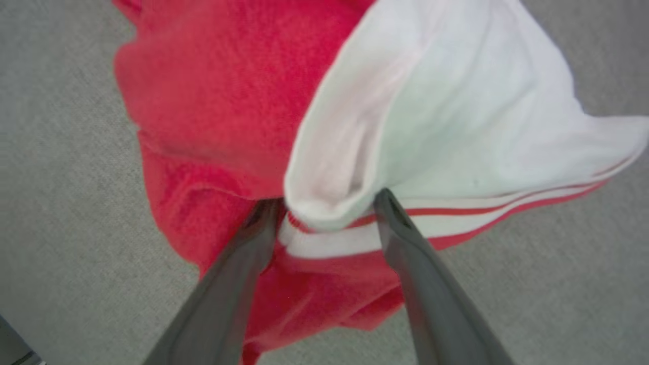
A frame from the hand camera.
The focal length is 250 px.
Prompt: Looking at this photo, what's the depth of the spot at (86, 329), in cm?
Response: 12.9 cm

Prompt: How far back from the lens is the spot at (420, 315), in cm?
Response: 6.4 cm

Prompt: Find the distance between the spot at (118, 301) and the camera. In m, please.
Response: 0.124 m

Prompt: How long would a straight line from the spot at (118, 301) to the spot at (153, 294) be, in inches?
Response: 0.9 in

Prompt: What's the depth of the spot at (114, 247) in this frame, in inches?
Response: 4.7 in

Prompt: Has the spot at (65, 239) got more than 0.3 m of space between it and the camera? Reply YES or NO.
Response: NO

